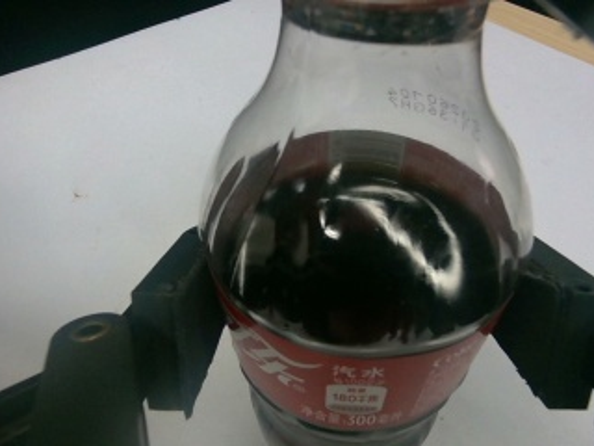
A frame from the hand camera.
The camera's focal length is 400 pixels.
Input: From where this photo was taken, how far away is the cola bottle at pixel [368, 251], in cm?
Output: Approximately 6.1 centimeters.
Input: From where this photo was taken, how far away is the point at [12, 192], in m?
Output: 0.282 meters from the camera.
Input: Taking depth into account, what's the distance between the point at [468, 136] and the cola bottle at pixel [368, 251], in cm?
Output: Best guess: 2.4 centimeters.
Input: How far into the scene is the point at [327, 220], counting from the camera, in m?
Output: 0.062 meters, roughly.
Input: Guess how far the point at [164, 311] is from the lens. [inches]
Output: 2.8 inches, roughly.
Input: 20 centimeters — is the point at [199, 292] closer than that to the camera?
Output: Yes.
